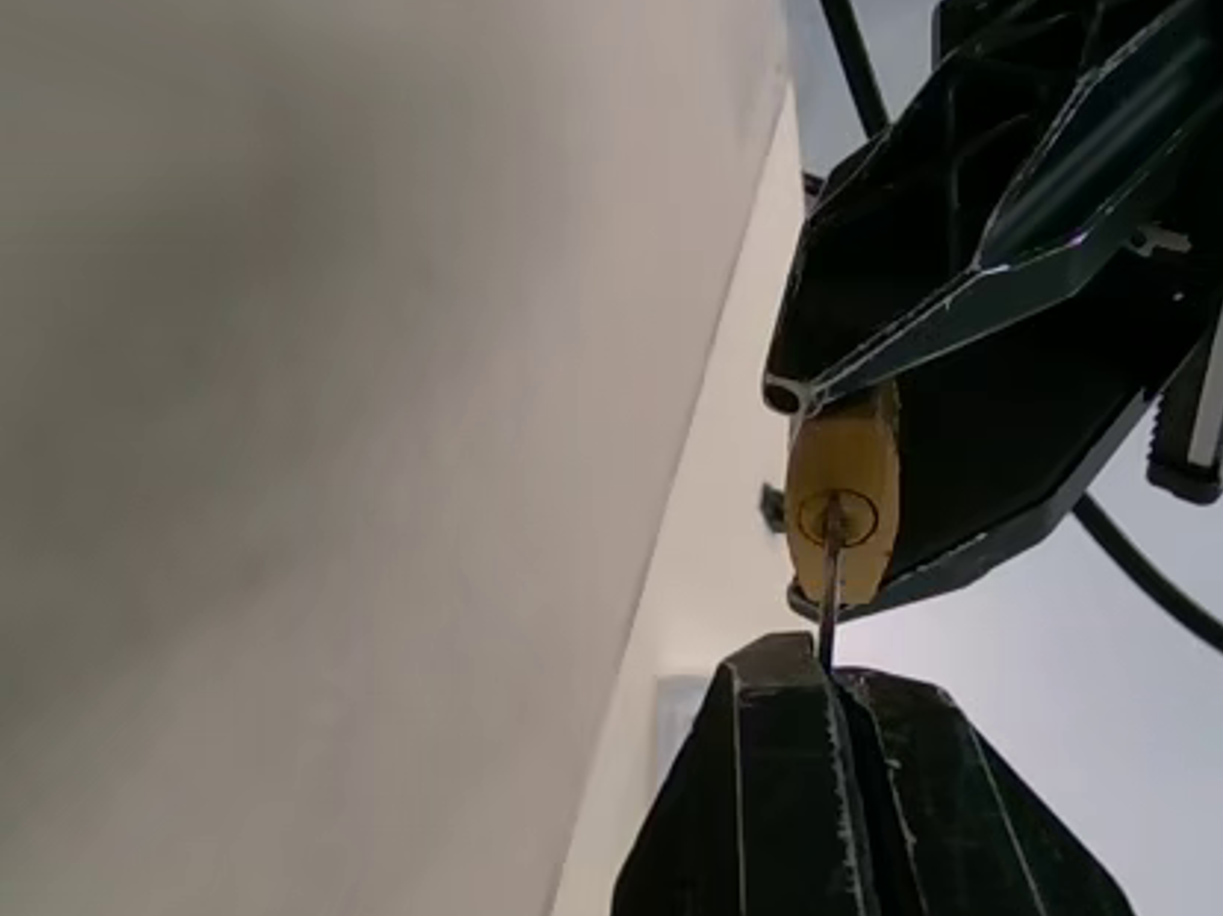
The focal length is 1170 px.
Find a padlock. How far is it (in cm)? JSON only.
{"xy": [835, 508], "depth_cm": 10.3}
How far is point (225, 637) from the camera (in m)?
0.176
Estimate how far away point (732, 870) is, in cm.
6.5
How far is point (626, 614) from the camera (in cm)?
38.4
